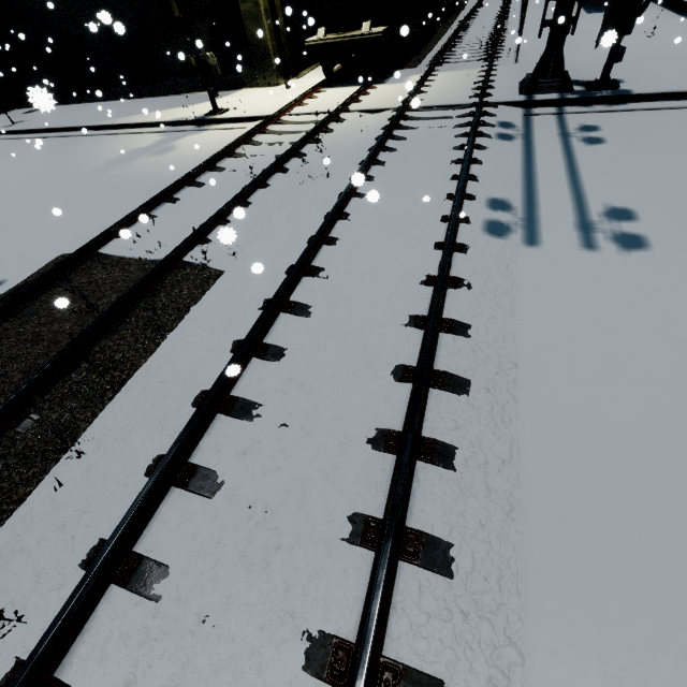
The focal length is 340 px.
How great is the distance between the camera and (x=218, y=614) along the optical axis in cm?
247

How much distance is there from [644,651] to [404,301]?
3.61 metres

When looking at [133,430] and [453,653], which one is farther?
[133,430]

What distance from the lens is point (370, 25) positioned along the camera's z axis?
1182cm

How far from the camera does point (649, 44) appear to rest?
530 inches

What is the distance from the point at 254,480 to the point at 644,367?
162 inches

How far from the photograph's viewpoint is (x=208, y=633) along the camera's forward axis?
7.93ft

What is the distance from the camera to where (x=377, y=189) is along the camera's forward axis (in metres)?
6.93

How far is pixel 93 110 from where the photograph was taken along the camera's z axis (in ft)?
54.7

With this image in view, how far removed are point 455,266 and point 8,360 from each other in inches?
255

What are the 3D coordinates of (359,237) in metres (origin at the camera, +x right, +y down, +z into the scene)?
(0.26, -1.77, 5.76)

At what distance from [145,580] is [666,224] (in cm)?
780

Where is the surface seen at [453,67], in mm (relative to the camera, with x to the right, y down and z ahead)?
(4177, -10492, 13039)

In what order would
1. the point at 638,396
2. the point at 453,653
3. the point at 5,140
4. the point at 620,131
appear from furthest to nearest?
the point at 5,140
the point at 620,131
the point at 638,396
the point at 453,653

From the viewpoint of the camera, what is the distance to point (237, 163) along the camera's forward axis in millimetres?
9125

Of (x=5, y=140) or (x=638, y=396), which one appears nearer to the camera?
(x=638, y=396)

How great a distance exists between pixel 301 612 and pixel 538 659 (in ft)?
5.21

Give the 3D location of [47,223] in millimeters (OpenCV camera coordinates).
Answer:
(-7204, -2915, 8367)

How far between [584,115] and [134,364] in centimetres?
1150

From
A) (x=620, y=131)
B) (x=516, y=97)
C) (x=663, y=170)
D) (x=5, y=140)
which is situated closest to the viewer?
(x=663, y=170)

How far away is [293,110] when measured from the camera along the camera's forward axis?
11.6m

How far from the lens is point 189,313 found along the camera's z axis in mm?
5133

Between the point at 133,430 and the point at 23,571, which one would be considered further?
the point at 133,430
